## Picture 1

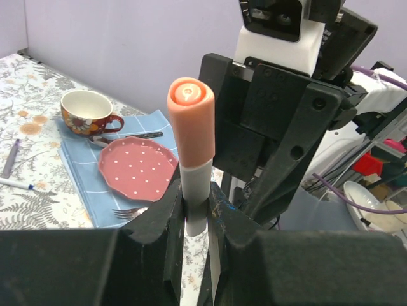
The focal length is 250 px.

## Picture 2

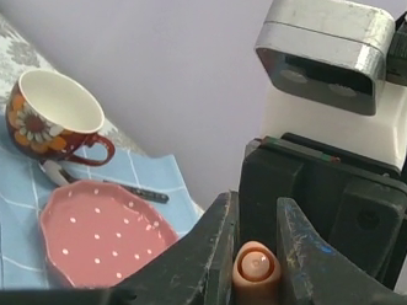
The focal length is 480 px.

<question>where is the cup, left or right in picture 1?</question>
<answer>left</answer>
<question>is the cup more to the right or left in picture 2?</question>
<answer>left</answer>
